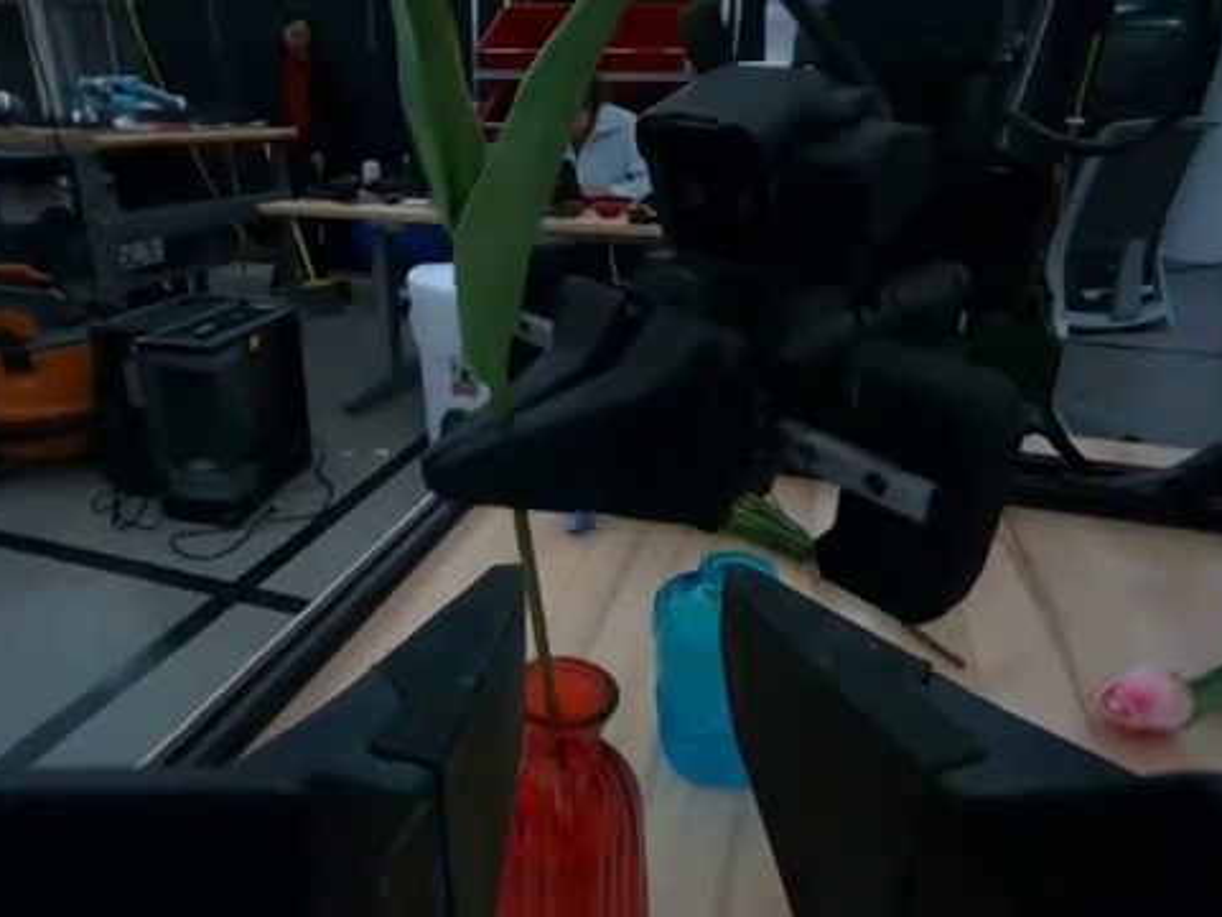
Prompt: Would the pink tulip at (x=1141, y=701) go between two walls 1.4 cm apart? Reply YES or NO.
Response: NO

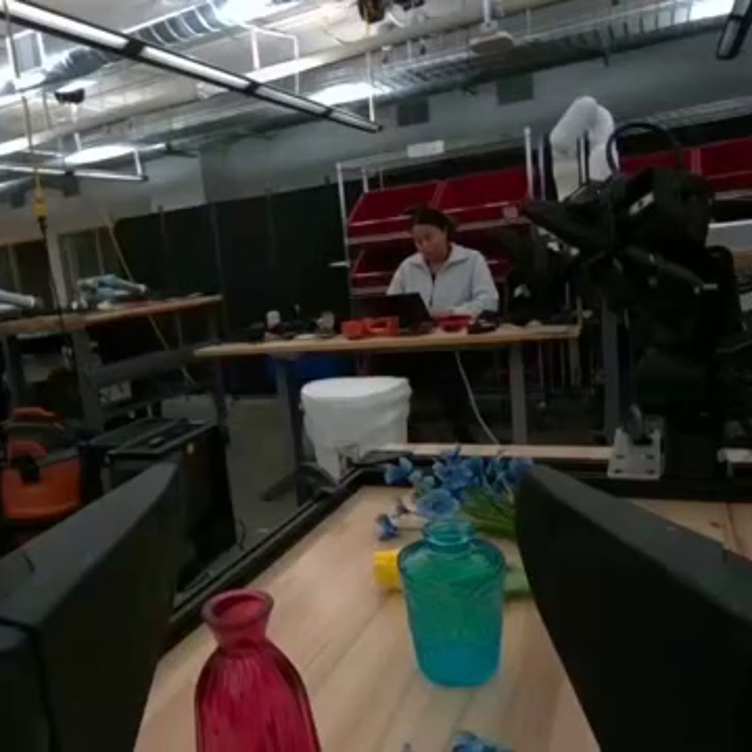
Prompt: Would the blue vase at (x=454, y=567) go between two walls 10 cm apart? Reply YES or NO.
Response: YES

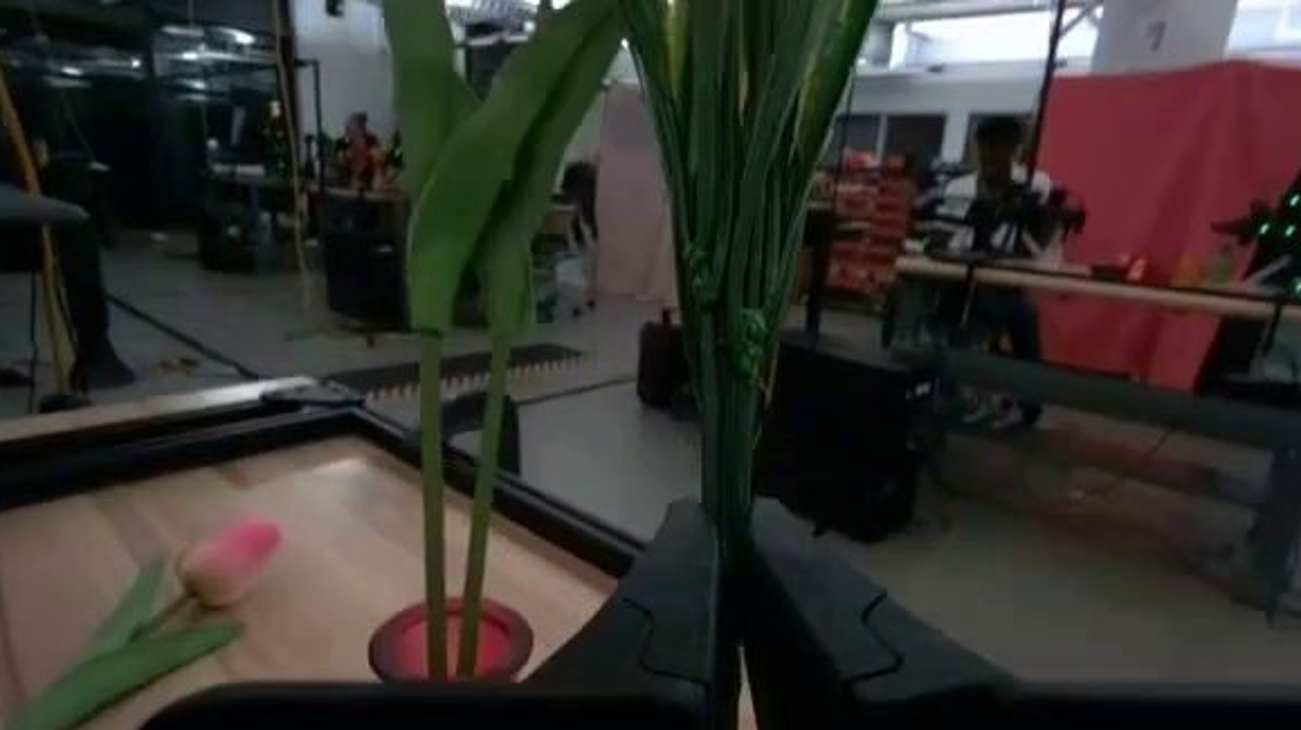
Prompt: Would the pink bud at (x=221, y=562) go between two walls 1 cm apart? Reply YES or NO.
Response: NO

